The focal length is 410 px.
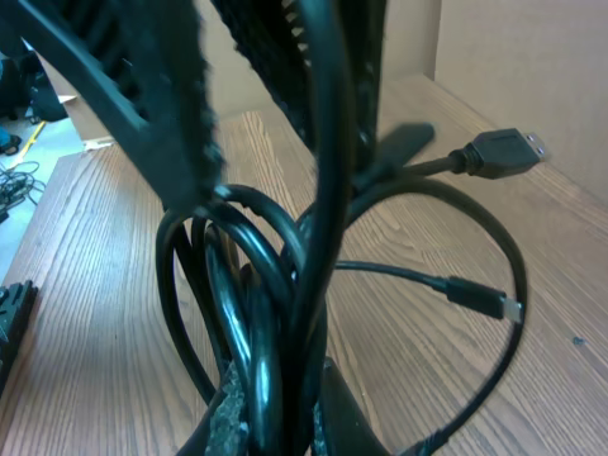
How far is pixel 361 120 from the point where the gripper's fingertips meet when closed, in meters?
0.061

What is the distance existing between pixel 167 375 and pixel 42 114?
3386 millimetres

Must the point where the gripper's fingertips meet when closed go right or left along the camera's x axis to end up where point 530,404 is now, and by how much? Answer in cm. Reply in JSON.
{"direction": "right", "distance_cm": 19.7}

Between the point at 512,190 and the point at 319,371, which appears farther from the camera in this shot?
the point at 512,190

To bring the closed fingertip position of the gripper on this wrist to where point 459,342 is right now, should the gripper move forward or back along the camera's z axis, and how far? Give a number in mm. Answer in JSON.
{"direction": "forward", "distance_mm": 316}

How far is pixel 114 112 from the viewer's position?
0.076 meters

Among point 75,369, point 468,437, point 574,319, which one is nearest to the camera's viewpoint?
point 468,437

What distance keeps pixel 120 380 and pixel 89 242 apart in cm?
26.6

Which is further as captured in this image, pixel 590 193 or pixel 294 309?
pixel 590 193

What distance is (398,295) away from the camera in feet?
1.523

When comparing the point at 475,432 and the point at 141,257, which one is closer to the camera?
the point at 475,432

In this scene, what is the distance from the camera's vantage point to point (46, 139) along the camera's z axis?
9.607 ft

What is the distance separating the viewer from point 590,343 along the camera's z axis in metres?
0.392

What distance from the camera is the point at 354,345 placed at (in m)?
0.423

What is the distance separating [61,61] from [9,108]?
3.823 m

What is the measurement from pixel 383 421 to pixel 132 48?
0.370m

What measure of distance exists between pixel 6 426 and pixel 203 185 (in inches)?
18.75

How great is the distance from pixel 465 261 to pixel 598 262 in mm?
142

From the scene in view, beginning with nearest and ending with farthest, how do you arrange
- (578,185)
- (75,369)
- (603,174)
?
(75,369) < (603,174) < (578,185)

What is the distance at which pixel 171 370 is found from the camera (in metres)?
0.428

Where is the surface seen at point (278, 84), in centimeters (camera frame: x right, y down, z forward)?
(-0.7, -4.0, 11.3)

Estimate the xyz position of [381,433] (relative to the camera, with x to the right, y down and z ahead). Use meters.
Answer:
(0.067, 0.177, 0.355)

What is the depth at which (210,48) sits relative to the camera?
80.2 cm

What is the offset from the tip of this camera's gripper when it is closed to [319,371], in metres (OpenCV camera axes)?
(0.005, -0.006, -0.013)

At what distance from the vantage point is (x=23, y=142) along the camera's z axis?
294.8 centimetres

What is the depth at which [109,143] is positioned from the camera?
859 millimetres

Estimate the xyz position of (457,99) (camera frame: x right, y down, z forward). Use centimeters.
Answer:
(30.2, -25.3, 80.9)
